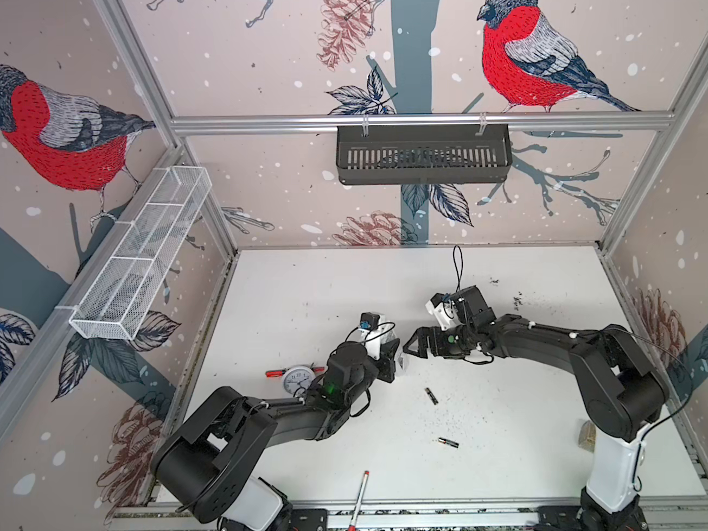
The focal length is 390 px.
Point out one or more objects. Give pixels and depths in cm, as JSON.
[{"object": "white wire mesh shelf", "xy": [155, 236], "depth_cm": 84.4}]
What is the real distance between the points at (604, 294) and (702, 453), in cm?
43.6
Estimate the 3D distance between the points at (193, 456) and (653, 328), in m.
1.10
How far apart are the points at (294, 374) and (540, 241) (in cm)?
86.5
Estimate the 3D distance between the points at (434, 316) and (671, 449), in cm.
58.3
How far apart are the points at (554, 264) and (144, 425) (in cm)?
115.1
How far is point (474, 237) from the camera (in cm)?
126.7
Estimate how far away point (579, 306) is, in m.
1.09
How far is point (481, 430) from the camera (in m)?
0.88
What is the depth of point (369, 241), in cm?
128.9
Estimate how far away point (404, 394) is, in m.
0.92
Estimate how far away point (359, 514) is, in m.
0.78
